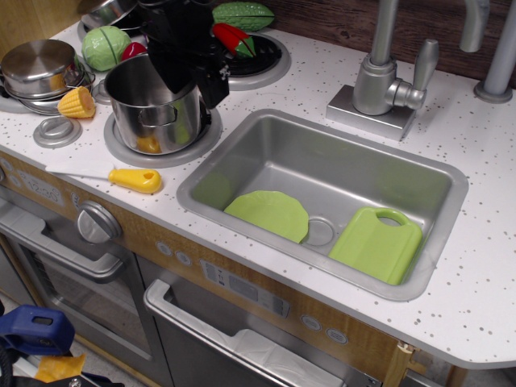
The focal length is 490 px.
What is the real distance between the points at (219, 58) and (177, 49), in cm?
4.0
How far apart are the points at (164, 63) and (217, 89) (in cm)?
5.9
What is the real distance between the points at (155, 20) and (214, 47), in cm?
5.6
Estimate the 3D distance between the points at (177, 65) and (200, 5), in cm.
7.8
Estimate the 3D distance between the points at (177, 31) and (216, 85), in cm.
6.2
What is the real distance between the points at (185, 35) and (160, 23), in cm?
2.2
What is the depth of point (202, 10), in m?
0.426
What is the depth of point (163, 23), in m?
0.413
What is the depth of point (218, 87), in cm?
45.9
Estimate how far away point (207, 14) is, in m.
0.432
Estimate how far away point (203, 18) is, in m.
0.431
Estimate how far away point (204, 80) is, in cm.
43.1
